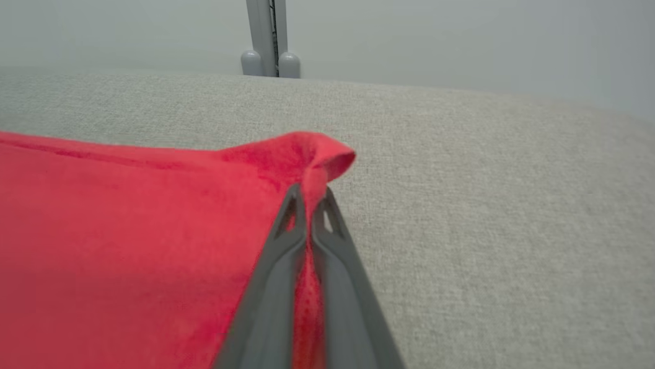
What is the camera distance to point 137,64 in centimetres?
56.0

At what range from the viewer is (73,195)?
6.19 inches

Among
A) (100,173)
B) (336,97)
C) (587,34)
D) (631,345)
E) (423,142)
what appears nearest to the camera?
(631,345)

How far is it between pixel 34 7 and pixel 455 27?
0.74 metres

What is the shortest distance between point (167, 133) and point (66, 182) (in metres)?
0.07

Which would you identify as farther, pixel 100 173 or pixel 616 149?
pixel 616 149

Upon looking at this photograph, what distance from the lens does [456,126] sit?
0.767ft

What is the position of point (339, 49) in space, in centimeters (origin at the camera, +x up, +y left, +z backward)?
(23.3, -2.1, -51.1)

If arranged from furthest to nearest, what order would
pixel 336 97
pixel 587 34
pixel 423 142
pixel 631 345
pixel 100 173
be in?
pixel 587 34 → pixel 336 97 → pixel 423 142 → pixel 100 173 → pixel 631 345

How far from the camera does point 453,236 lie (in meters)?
0.17

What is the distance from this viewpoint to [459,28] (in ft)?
1.52

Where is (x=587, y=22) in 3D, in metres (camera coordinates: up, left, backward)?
(0.239, -0.384, -0.438)

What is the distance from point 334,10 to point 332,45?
2.26 inches

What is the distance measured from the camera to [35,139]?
18.3 centimetres

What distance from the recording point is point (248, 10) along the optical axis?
47.4 centimetres

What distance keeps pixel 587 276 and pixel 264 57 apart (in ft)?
1.75

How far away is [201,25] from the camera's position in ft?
1.62

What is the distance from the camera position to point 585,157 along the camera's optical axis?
0.719 feet

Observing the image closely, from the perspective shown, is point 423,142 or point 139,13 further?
point 139,13

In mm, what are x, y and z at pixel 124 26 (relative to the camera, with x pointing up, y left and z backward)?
(284, 366, -505)

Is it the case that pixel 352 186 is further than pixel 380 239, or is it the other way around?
pixel 352 186

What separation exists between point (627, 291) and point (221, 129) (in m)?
0.25

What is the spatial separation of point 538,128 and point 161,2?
56.0cm
